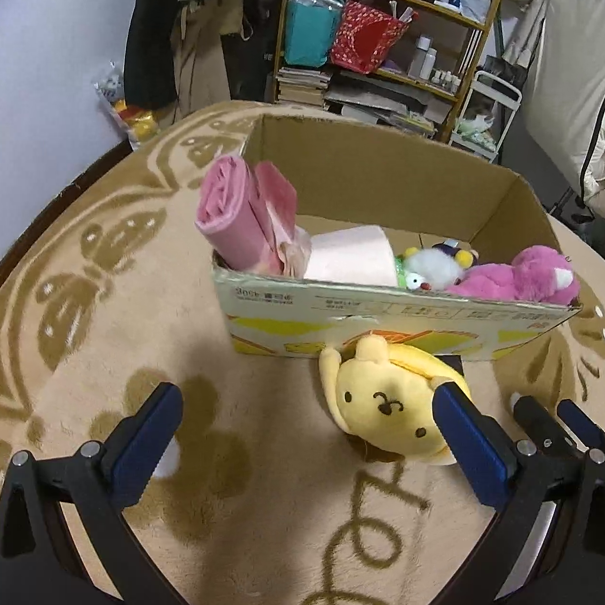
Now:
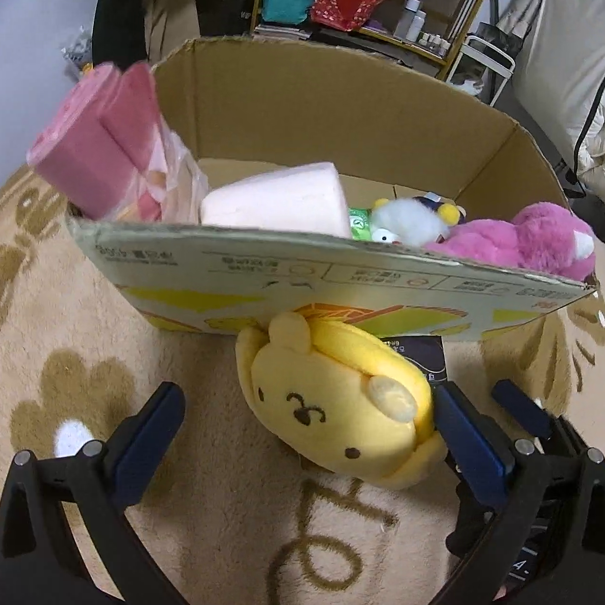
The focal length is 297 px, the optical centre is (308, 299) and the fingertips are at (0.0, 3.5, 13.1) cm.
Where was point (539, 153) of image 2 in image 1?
[536, 200]
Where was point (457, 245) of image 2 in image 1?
[469, 286]
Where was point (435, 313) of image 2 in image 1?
[454, 336]
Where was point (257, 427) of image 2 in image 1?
[323, 427]
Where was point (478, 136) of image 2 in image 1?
[488, 189]
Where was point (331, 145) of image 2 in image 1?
[371, 202]
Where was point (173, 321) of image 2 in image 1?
[257, 345]
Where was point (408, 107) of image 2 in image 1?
[432, 171]
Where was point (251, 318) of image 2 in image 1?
[322, 342]
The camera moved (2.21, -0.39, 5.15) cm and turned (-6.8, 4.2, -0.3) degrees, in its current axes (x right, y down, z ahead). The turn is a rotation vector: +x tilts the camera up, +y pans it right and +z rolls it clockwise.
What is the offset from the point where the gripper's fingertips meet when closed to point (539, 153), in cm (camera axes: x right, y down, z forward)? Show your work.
Same point in image 1: (536, 200)
Lens distortion: too large to triangulate
Depth by eye ≈ 14.4 cm
Right of the camera ≈ 16.7 cm
Down from the camera ≈ -10.5 cm
From the fingertips = (right, down, depth) - fingertips = (16.7, -10.5, 14.4) - (0.0, 3.5, 13.1) = (16.7, -14.0, 1.3) cm
If I closed now, would that point be between the fingertips? no
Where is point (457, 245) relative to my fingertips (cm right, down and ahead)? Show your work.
Same point in image 1: (469, 286)
Lens distortion: too large to triangulate
Depth by eye ≈ 11.9 cm
Right of the camera ≈ 6.7 cm
Down from the camera ≈ -2.4 cm
From the fingertips = (right, down, depth) - fingertips = (6.7, -2.4, 11.9) - (0.0, 3.5, 13.1) = (6.7, -5.9, -1.2) cm
If I closed now, would that point be between the fingertips? no
